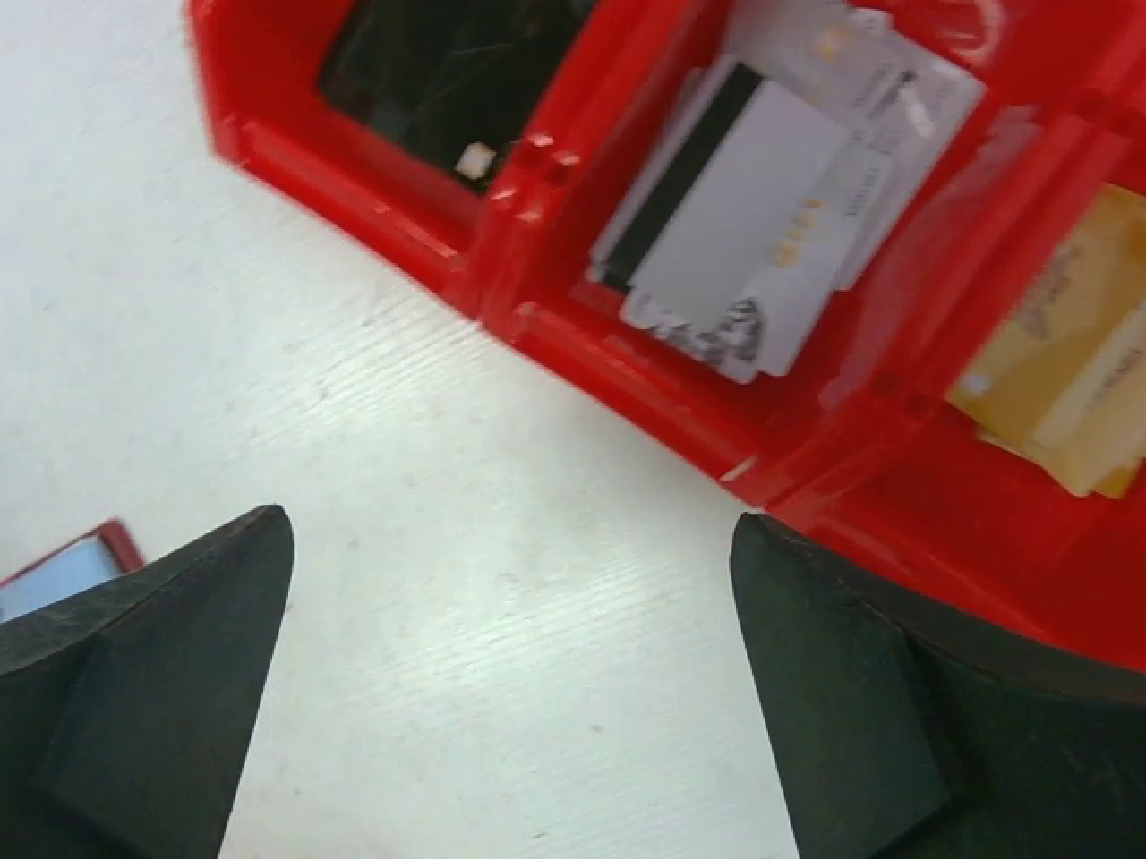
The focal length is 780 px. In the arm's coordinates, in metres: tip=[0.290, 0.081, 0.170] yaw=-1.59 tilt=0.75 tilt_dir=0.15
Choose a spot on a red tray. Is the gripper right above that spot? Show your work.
Red tray: pixel (1139, 580)
Spot straight below the gripper: (578, 417)
Gap right in the picture ≈ 0.186 m
Gap up in the picture ≈ -0.043 m
Picture right, in the arm's axes = (cos(yaw), sin(yaw)) = (cos(-1.59), sin(-1.59)) = (-0.019, -1.000)
Picture up, in the arm's axes = (-sin(yaw), cos(yaw)) = (1.000, -0.019)
Move = gap right × picture right + gap up × picture up = 0.186 × (-0.019, -1.000) + (-0.043) × (1.000, -0.019) = (-0.047, -0.185) m
Goal = tip + move = (0.290, 0.081) + (-0.047, -0.185) = (0.243, -0.104) m
Length of the move = √((-0.047)² + (-0.185)²) = 0.191 m
Lined up (within 0.02 m)? 0.191 ≥ 0.02, so no
